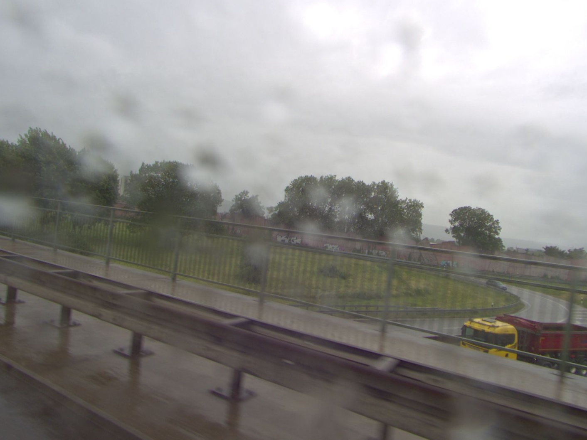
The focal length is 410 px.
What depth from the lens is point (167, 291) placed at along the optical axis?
7400mm

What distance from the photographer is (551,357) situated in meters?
27.2

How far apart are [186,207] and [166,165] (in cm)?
978

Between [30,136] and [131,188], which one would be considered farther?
[131,188]

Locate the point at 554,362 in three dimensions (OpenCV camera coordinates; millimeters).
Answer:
(18014, 9448, 27622)

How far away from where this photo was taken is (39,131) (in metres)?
61.0

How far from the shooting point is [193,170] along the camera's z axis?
238ft

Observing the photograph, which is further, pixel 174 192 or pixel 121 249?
pixel 174 192

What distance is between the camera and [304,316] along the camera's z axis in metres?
36.0

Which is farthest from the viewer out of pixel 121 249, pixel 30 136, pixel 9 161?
pixel 30 136

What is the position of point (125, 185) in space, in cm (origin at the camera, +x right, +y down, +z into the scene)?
(-2762, -534, 6844)

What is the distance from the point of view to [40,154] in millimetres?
60795

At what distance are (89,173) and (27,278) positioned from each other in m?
65.6

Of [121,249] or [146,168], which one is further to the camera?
[146,168]

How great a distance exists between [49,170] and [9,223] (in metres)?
61.7

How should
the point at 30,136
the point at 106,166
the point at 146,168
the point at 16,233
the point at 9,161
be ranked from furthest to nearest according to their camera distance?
the point at 146,168, the point at 106,166, the point at 30,136, the point at 9,161, the point at 16,233

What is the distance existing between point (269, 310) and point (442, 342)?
13.8 m

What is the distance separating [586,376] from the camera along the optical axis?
82.6ft

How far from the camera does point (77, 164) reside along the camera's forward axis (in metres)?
65.8

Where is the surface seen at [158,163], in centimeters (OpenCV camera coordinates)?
(-2439, -984, 7495)

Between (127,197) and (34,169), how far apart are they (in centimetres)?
1332

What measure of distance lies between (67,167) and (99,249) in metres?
62.2

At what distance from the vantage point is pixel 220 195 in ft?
245
